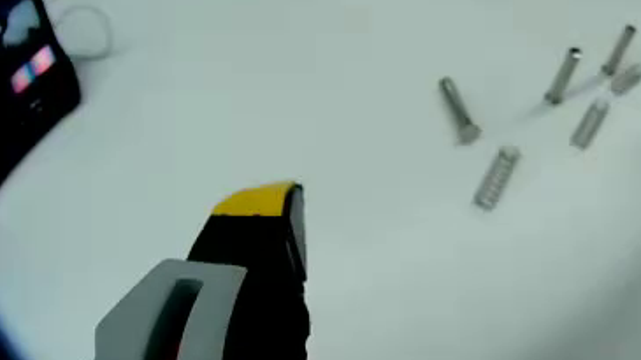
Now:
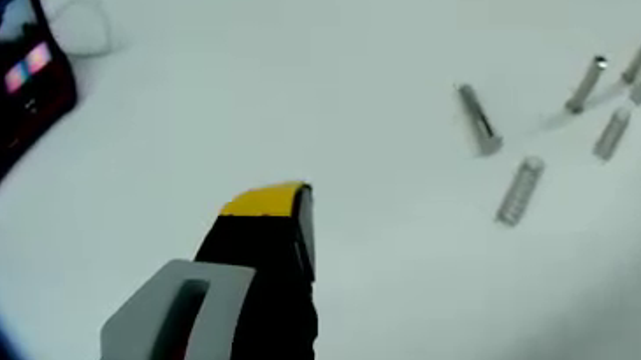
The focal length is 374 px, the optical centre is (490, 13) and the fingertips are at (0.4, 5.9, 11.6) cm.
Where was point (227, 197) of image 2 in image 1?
[221, 197]
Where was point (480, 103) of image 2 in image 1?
[460, 95]
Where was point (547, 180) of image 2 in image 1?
[523, 166]
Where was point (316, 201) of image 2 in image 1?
[307, 201]
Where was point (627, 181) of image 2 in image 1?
[606, 169]
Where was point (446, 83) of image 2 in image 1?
[429, 78]
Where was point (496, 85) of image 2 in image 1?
[476, 77]
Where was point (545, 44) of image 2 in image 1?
[525, 39]
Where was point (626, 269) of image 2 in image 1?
[608, 257]
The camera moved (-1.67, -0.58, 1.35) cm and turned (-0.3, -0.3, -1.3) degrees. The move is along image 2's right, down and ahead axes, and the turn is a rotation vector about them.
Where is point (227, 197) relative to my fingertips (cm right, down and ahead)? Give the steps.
Match in image 1: (221, 197)
Lens distortion: too large to triangulate
Depth by eye ≈ 17.1 cm
Right of the camera ≈ -16.6 cm
Down from the camera ≈ 11.6 cm
From the fingertips = (right, down, depth) - fingertips = (-16.6, 11.6, 17.1) - (0.4, 5.9, 11.6) = (-17.0, 5.7, 5.5) cm
Would the fingertips close on that exact spot? no
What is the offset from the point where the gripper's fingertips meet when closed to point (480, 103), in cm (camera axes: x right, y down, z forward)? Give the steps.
Match in image 1: (460, 95)
Lens distortion: small
Corrected for the turn = (460, 95) rotated by (0.3, 0.3, 1.3) degrees = (460, 92)
Parallax in x = 460 - 480 = -20 px
Pixels from centre = 460 - 490 = -30 px
Depth = (focal length * move right - pixels from centre * move ahead) / parallax = (374 * (-1.67) - (-30) * 1.35) / (-20) = (-624.58 - (-40.5)) / (-20) = -584.08 / (-20) = 29.2 cm
Right of the camera ≈ -0.8 cm
Down from the camera ≈ 7.2 cm
From the fingertips = (right, down, depth) - fingertips = (-0.8, 7.2, 29.2) - (0.4, 5.9, 11.6) = (-1.2, 1.3, 17.6) cm
Would the fingertips close on that exact spot? no
